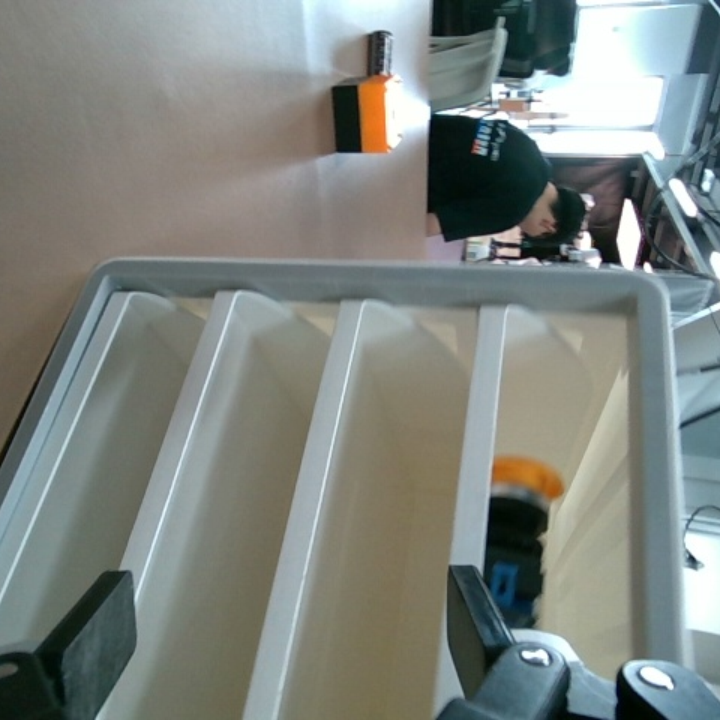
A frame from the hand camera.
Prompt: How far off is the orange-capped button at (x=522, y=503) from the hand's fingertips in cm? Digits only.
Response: 11.0

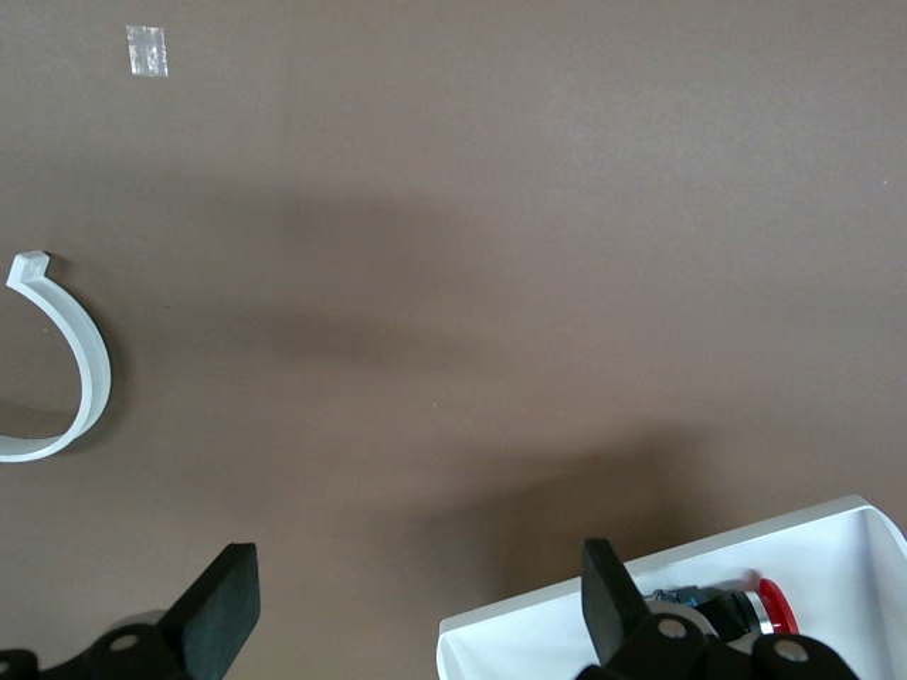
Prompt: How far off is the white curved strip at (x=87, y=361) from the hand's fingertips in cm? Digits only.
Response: 36.1

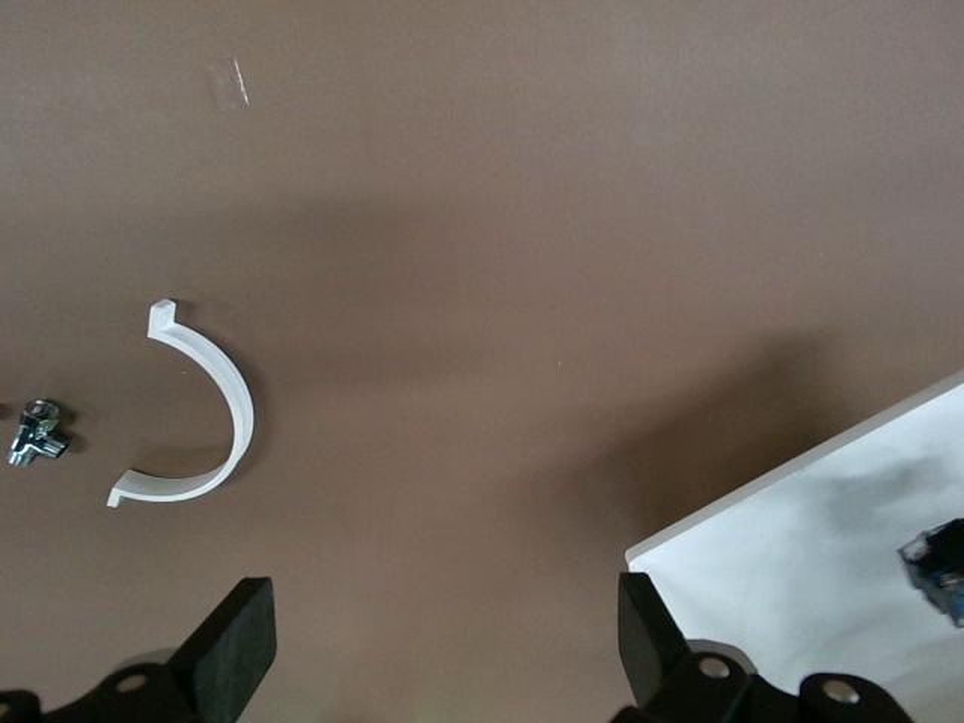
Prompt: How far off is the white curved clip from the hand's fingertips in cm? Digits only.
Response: 35.9

